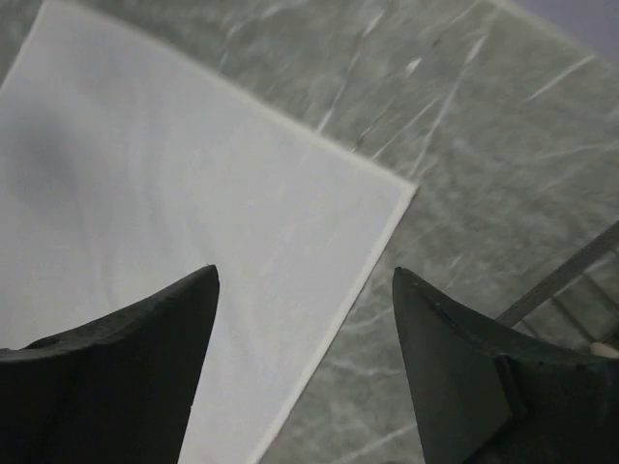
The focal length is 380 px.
Q: distance between the napkin located at 192,193 and the spot at pixel 256,304, in m? Format: JSON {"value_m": 0.132}
farther from camera: the napkin located at 192,193 than the spot at pixel 404,293? Format: JSON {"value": true}
Is the spot at pixel 201,20 less than 0.2 metres out from the lens? Format: JSON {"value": false}
how far away is the spot at pixel 66,135 from the camera in this shot
(Unit: m) Format: JSON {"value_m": 0.429}
Between the spot at pixel 138,355 and the spot at pixel 251,316, how far is it, in m? Format: JSON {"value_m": 0.301}
Is the spot at pixel 251,316 in front of the spot at pixel 138,355, as seen from the camera? Format: JSON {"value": false}
Could you tell me how far apart the spot at pixel 66,135 and the spot at pixel 388,334 really are, in m? Format: JSON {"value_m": 0.414}
How far away does the spot at pixel 388,334 sit from the point where this was shot, in m? Format: JSON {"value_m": 0.352}
